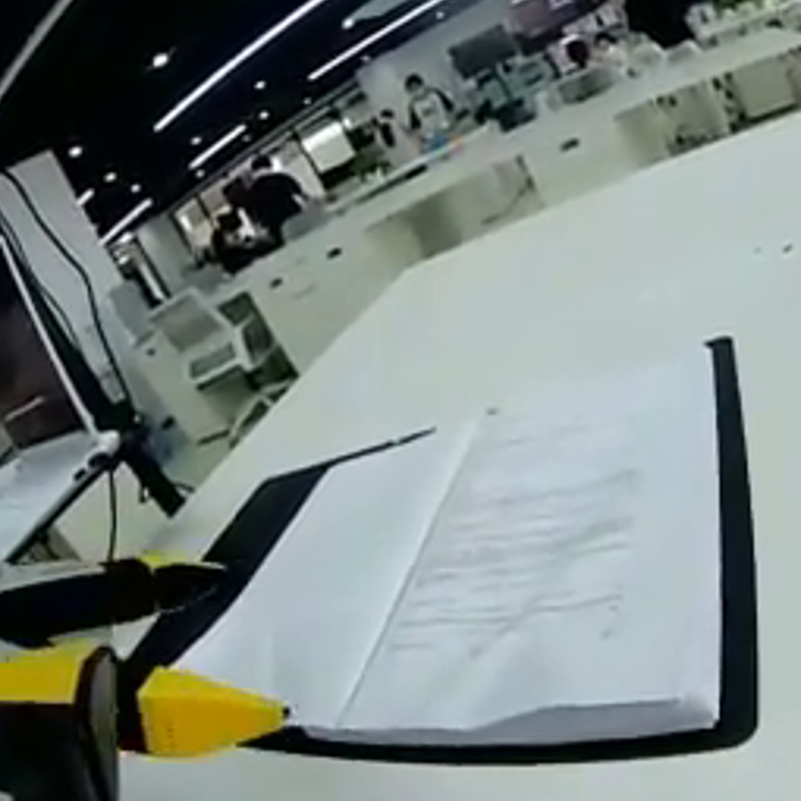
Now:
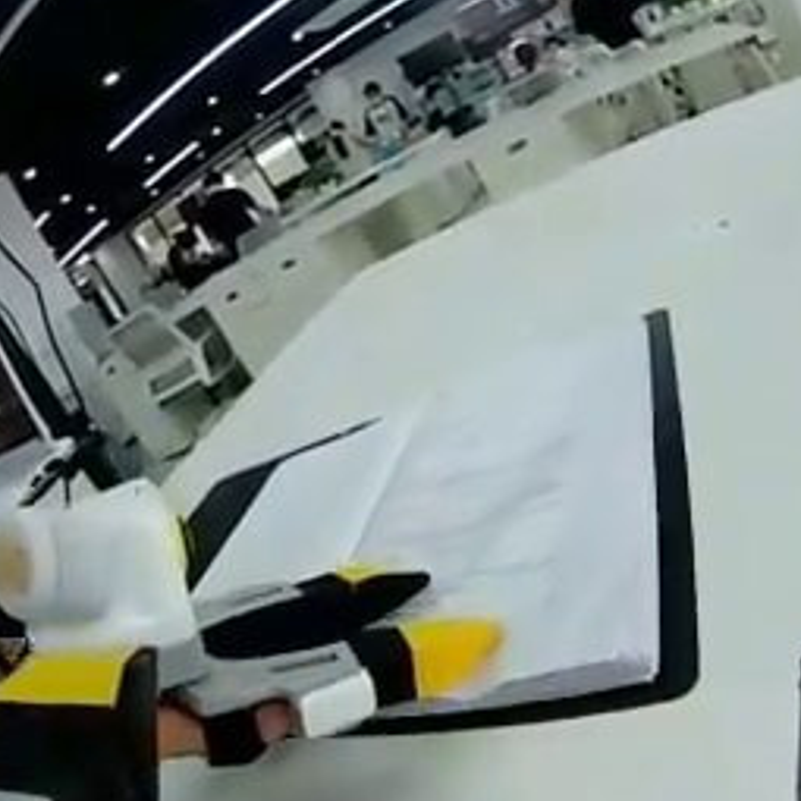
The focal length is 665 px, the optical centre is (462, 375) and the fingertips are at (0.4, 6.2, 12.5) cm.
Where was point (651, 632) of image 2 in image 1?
[712, 677]
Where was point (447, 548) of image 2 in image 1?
[504, 569]
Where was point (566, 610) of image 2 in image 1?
[625, 646]
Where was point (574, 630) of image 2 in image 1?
[632, 667]
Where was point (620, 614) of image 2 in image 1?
[680, 654]
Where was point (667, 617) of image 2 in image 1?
[728, 661]
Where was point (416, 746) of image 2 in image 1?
[470, 778]
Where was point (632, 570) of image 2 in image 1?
[694, 609]
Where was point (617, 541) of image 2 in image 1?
[679, 578]
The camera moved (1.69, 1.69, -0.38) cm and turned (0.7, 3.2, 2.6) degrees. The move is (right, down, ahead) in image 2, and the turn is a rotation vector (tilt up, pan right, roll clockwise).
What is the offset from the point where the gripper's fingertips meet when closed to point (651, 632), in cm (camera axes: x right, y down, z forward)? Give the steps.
Same point in image 1: (712, 677)
Lens distortion: too large to triangulate
Depth ~ 22.9 cm
Right of the camera ~ 7.1 cm
Down from the camera ~ 9.7 cm
From the fingertips = (right, down, depth) - fingertips = (7.1, 9.7, 22.9) - (0.4, 6.2, 12.5) = (6.7, 3.5, 10.4) cm
Between the fingers? no
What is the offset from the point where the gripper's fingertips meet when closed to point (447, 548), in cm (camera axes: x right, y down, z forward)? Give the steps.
Same point in image 1: (504, 569)
Lens distortion: too large to triangulate
Depth ~ 34.9 cm
Right of the camera ~ -0.8 cm
Down from the camera ~ 9.3 cm
From the fingertips = (right, down, depth) - fingertips = (-0.8, 9.3, 34.9) - (0.4, 6.2, 12.5) = (-1.2, 3.1, 22.4) cm
Between the fingers? no
